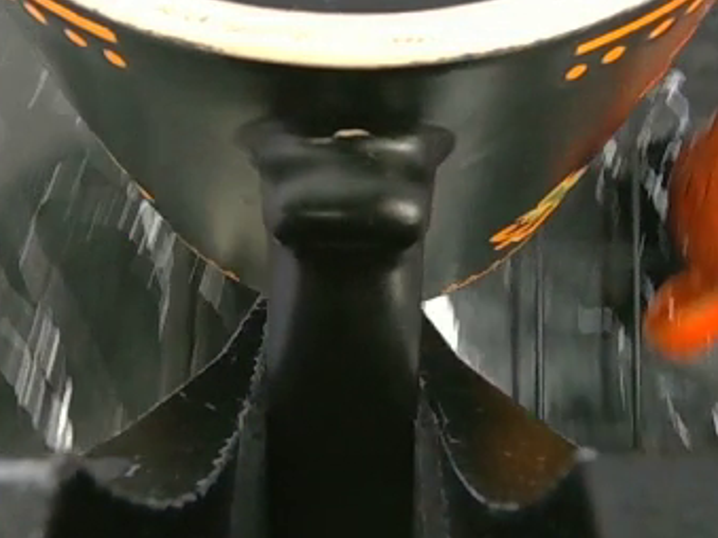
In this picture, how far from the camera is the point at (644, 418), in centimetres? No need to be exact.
33 centimetres
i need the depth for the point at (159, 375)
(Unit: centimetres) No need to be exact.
32 centimetres
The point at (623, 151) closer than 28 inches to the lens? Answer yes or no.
Yes
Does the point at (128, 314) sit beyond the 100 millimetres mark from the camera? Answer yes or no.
Yes
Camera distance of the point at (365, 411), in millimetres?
91 millimetres
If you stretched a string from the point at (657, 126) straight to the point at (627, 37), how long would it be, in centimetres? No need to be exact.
28 centimetres
